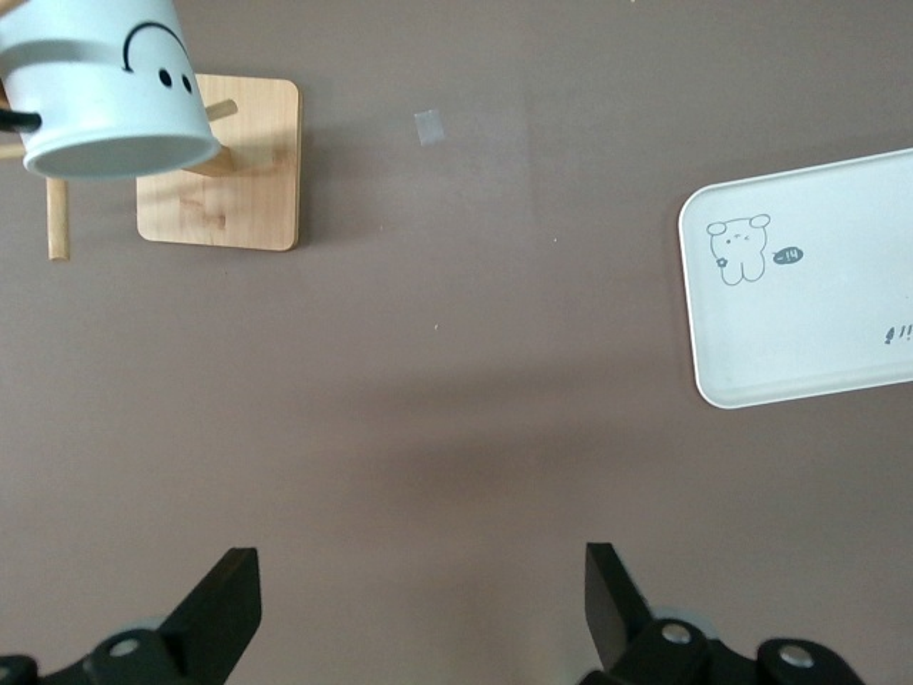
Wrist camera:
L/R offset to the white cup from the tips? No need to be exact.

Left 16 centimetres

How much more must the gripper move forward for its fingers to be level with the white cup? No need to be exact.

11 centimetres

How far up or down in the gripper frame must the TCP shift to be aligned with the white cup? No need to be exact.

Up 19 centimetres

